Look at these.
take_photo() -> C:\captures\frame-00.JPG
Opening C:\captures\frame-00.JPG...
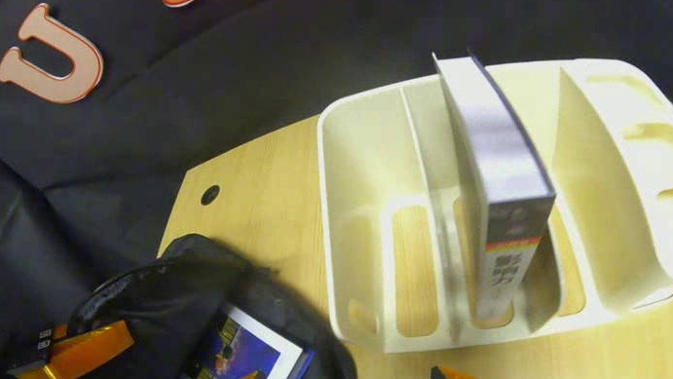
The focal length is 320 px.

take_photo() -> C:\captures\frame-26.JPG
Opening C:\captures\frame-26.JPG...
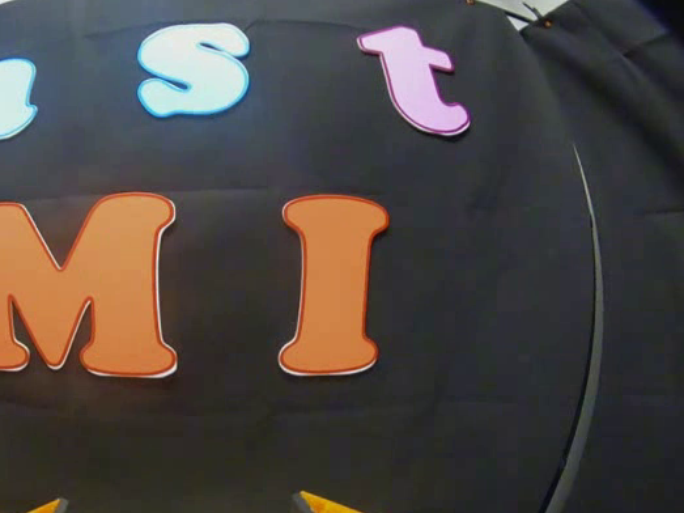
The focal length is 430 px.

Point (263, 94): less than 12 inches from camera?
No.
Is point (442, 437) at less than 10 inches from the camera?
No.
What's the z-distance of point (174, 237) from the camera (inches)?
About 22.4 inches.
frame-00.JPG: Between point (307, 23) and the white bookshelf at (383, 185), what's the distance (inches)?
About 12.8 inches.
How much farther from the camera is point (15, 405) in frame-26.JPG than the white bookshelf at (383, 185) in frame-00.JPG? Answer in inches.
4.1 inches.
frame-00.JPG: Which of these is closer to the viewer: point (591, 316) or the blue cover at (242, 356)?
Point (591, 316).
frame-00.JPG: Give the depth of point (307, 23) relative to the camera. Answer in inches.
About 17.3 inches.
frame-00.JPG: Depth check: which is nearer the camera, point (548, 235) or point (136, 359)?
Point (548, 235).
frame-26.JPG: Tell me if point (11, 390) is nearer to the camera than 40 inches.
Yes.
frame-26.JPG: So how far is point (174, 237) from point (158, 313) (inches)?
About 5.0 inches.
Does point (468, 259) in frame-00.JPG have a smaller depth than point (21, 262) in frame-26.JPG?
Yes.
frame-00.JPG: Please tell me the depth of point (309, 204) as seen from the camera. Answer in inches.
About 19.3 inches.
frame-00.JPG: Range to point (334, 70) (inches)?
About 21.2 inches.
